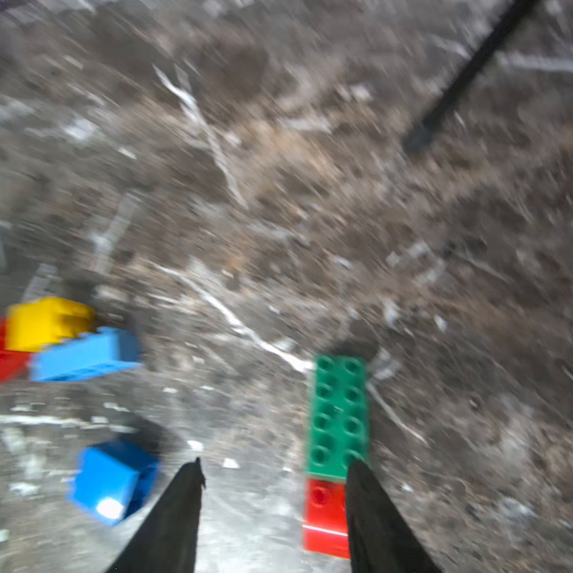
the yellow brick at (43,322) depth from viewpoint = 23.8 cm
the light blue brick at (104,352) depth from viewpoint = 22.2 cm
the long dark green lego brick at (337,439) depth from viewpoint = 17.5 cm
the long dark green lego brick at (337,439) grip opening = 3.1 cm
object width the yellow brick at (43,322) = 3.4 cm
